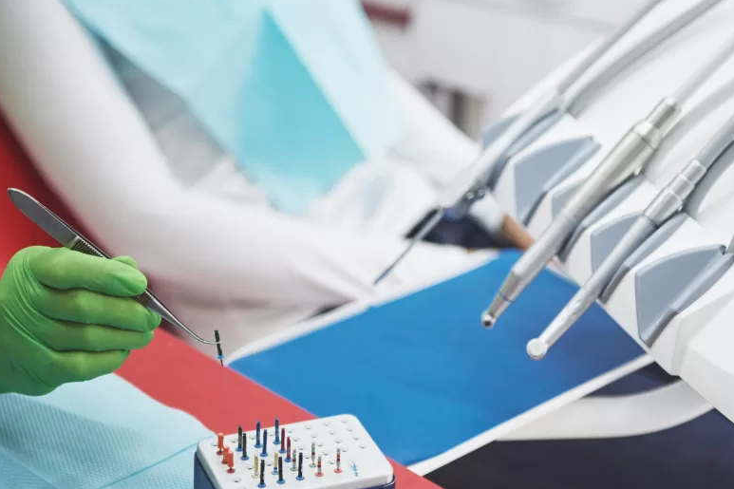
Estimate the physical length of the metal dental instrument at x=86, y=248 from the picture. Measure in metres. 0.154
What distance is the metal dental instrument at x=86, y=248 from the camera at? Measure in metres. 0.946
